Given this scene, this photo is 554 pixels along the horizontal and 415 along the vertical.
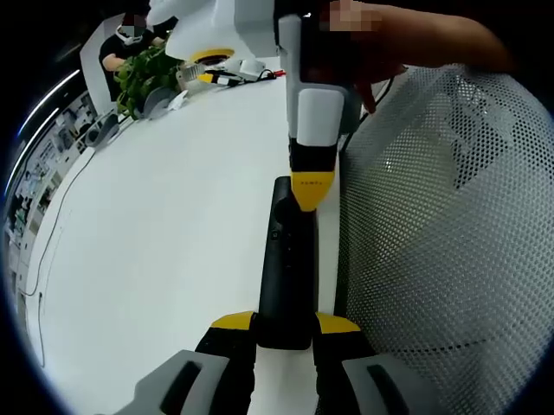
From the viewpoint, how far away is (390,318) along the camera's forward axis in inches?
3.63

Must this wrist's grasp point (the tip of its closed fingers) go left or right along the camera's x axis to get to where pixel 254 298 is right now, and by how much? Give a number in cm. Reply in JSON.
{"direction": "left", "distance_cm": 2.1}

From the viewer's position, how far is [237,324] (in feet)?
0.261

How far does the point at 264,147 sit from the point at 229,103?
0.225 m

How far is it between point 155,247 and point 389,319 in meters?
0.213

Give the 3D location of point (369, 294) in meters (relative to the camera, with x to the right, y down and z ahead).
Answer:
(0.061, 0.054, 0.115)

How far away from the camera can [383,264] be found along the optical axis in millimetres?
114

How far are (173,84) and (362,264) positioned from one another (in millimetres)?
659

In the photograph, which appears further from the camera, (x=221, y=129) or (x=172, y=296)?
(x=221, y=129)

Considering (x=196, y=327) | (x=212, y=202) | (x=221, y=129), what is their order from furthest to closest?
(x=221, y=129) > (x=212, y=202) > (x=196, y=327)

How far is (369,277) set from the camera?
0.397 feet

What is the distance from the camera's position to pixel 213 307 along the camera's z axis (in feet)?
0.403

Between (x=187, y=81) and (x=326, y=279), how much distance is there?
2.179 feet

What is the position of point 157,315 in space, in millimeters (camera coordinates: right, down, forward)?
(-113, 83, 115)

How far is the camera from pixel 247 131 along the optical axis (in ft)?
0.833

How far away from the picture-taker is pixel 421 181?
9.8 centimetres

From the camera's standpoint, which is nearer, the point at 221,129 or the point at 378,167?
the point at 378,167

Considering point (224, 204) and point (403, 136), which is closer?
point (403, 136)

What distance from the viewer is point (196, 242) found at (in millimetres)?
154

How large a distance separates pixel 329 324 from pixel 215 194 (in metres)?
0.163

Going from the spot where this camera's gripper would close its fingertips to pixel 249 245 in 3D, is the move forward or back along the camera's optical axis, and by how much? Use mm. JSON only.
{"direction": "forward", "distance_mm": 28}

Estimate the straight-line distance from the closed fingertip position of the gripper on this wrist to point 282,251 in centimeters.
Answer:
3.0

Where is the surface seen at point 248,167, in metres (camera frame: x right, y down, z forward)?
(-0.044, -0.063, 0.206)

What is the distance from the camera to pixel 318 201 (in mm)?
129

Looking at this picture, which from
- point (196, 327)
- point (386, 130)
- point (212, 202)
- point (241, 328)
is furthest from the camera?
point (212, 202)

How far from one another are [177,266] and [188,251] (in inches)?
0.73

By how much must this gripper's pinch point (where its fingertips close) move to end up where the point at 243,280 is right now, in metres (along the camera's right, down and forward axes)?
(-0.030, -0.003, 0.011)
